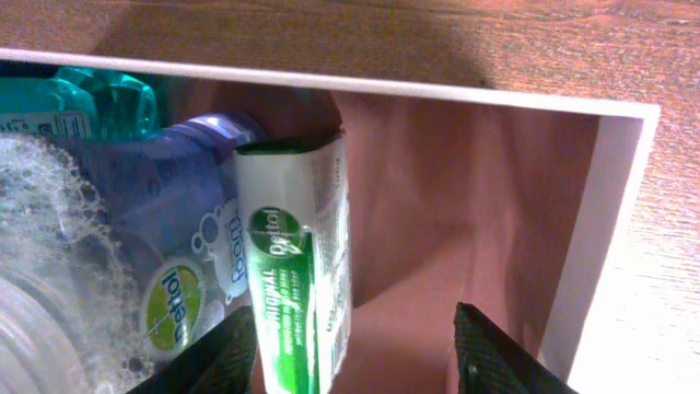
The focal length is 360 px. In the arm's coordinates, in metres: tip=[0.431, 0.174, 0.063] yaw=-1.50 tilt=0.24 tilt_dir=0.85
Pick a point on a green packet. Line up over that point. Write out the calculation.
Green packet: pixel (295, 366)
Going straight down, the gripper lands at: (373, 235)
Offset right in the image ≈ -0.018 m
Offset up in the image ≈ -0.023 m
Image right, in the arm's axes = (cos(yaw), sin(yaw)) = (cos(-1.50), sin(-1.50)) = (0.071, -0.997)
Image up, in the arm's axes = (-sin(yaw), cos(yaw)) = (0.997, 0.071)
Move = offset right × image right + offset up × image up = -0.018 × (0.071, -0.997) + (-0.023) × (0.997, 0.071) = (-0.024, 0.016) m
New position = tip + move = (0.431, 0.174) + (-0.024, 0.016) = (0.407, 0.190) m
Distance to move = √((-0.024)² + 0.016²) = 0.029 m
Lined up to begin with (within 0.02 m)? 0.029 ≥ 0.02, so no
